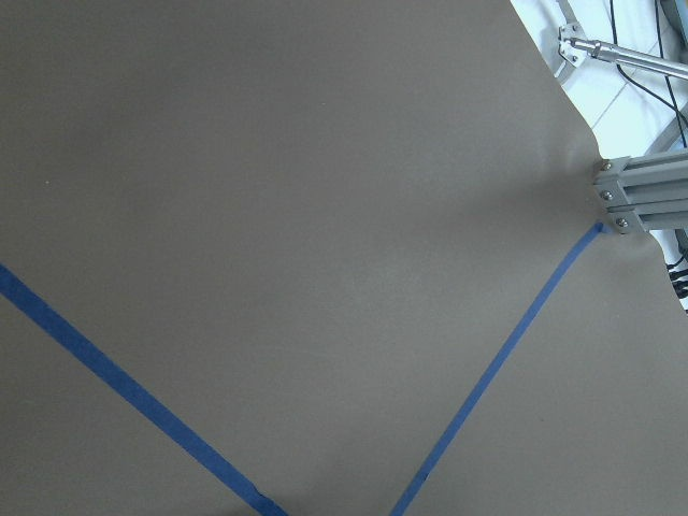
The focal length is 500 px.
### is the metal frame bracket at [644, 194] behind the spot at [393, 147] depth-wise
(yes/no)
Yes

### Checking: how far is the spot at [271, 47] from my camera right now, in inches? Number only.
12.2

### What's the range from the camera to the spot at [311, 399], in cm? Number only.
32.0

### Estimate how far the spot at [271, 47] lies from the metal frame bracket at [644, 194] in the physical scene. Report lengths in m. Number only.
0.327

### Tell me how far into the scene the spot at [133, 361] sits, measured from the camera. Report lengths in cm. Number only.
27.1

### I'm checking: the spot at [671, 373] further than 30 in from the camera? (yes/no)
No

